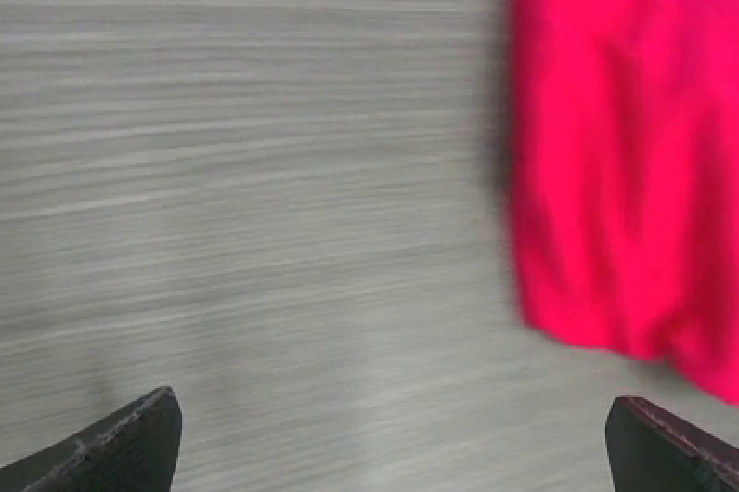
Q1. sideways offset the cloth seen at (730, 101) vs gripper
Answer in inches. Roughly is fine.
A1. 5 in to the right

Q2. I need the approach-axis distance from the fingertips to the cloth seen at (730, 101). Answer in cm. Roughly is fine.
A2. 15 cm

